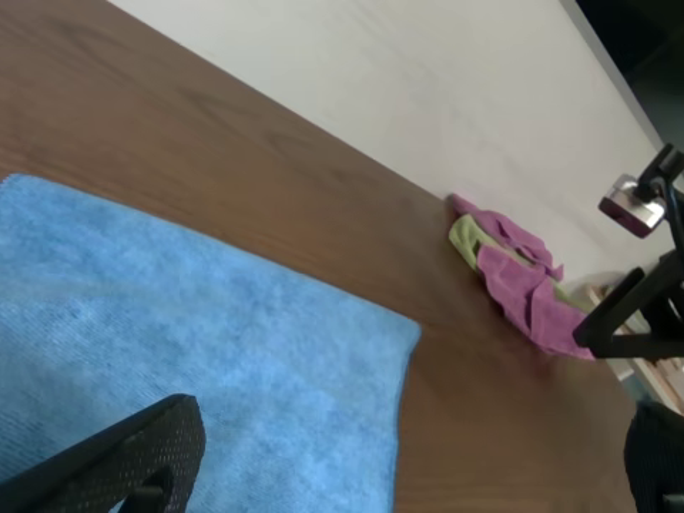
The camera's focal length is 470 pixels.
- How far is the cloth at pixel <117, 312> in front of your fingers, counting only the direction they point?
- 5.4 in
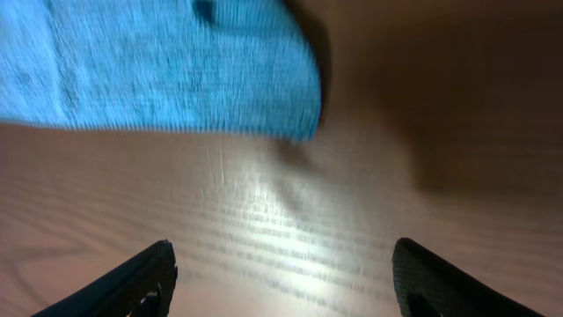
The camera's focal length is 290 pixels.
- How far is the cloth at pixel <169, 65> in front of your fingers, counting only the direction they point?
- 2.7 in
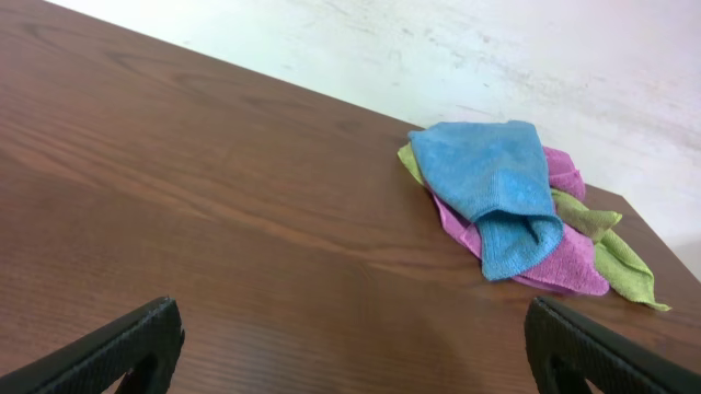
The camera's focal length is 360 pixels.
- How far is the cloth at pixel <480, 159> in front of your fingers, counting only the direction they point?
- 13.6 in
